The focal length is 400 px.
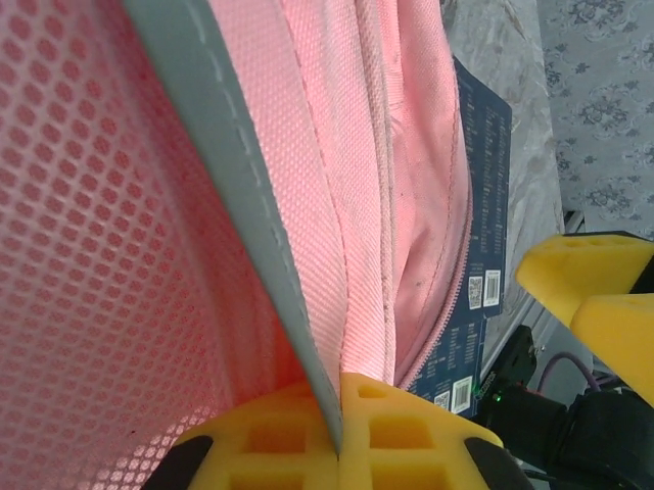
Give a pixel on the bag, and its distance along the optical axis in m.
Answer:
[347,154], 0.105 m

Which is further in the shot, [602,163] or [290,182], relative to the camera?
[602,163]

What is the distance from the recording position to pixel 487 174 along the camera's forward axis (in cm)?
31.8

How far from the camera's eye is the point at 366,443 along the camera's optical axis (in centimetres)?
6.2

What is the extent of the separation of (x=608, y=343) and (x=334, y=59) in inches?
4.99

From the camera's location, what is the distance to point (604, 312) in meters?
0.134

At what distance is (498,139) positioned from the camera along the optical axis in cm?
33.3

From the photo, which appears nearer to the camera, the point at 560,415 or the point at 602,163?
the point at 560,415

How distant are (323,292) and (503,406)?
354 mm

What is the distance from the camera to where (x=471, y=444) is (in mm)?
61

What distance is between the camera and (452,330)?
1.072 ft

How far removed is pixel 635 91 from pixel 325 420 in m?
0.535

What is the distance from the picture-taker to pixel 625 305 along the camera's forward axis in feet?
0.432

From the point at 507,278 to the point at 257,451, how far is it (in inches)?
15.55

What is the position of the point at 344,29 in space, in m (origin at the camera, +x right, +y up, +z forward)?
(0.003, 0.057, 0.105)

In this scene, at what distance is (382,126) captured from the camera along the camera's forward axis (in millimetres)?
121

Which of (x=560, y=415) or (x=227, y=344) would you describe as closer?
(x=227, y=344)

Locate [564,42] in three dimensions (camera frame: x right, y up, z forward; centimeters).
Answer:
(26.2, 23.0, 44.7)
